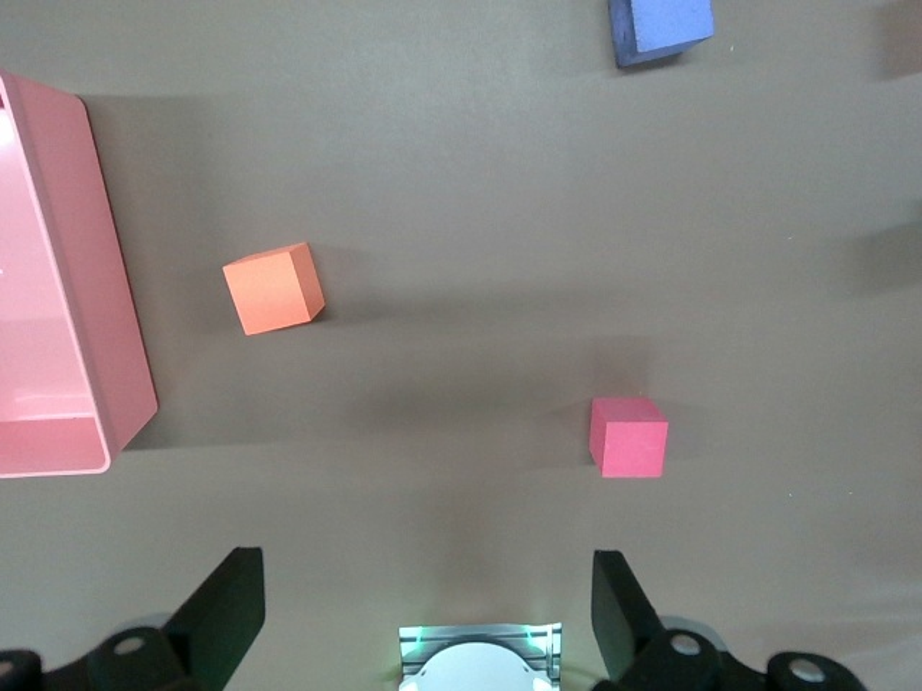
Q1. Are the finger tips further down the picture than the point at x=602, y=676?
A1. no

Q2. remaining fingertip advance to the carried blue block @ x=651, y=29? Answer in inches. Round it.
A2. 11 in

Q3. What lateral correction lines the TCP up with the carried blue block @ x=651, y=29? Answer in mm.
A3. right 150 mm

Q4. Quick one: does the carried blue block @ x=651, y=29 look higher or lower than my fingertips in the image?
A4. higher

